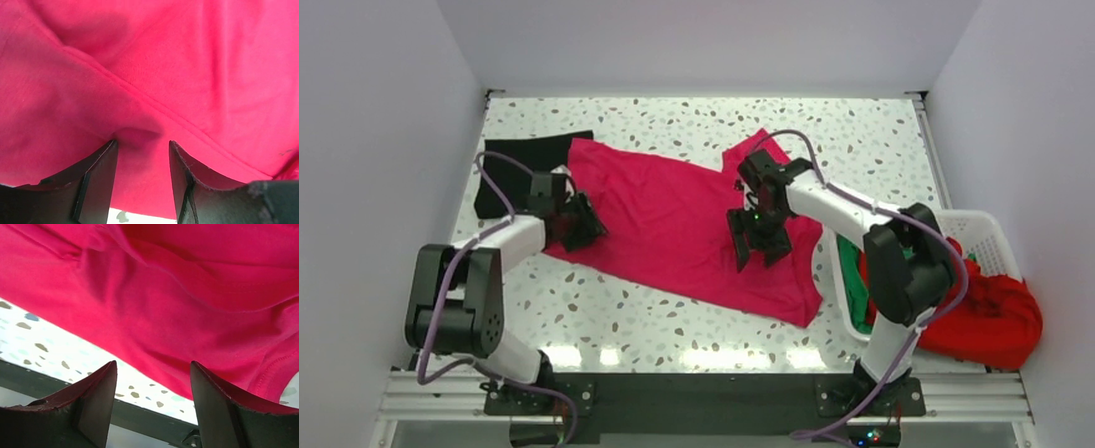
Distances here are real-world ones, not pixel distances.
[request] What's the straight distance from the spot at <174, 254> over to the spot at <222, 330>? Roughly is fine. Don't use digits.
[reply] seventy-five millimetres
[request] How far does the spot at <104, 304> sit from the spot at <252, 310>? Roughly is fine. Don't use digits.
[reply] one hundred sixteen millimetres
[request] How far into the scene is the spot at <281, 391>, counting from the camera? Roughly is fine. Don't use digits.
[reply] one hundred ninety-nine millimetres
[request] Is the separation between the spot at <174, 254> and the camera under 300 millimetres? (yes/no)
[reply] yes
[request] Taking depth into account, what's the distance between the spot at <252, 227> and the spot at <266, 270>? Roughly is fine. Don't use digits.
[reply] twenty-nine millimetres
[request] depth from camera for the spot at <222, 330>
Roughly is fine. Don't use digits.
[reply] one hundred sixty-five millimetres
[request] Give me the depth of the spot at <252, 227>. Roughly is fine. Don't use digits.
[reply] one hundred twelve millimetres
